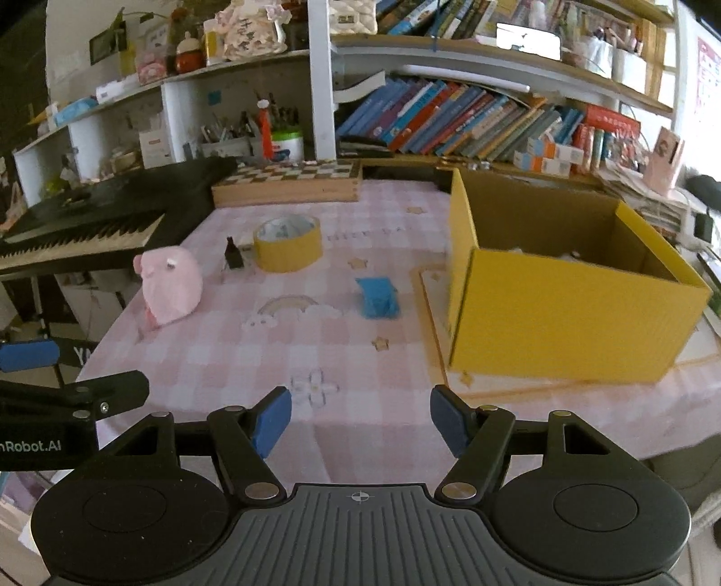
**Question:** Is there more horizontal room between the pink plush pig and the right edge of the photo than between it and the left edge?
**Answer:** yes

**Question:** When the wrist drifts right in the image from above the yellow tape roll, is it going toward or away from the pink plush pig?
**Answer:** away from

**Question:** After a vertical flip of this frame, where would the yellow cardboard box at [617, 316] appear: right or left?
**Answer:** right

